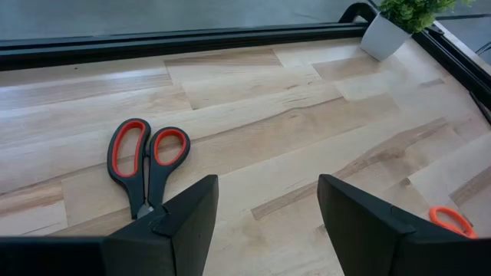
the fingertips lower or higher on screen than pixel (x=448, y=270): higher
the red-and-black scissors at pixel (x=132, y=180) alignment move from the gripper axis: left by 4.5 inches, down by 2.1 inches
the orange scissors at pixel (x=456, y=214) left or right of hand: right
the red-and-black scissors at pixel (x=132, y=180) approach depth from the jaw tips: 3.9 inches
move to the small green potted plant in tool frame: right by 9.7 inches, up by 4.3 inches, forward by 13.7 inches
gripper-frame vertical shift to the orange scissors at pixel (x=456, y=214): down by 5.5 inches
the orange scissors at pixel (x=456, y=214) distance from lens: 12.3 inches
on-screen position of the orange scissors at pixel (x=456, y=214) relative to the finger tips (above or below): below
